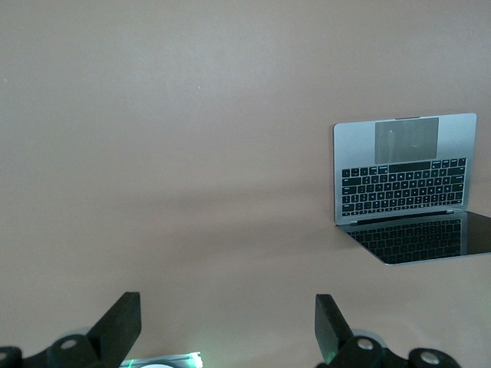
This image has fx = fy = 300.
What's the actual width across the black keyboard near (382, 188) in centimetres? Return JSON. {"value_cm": 10.1}
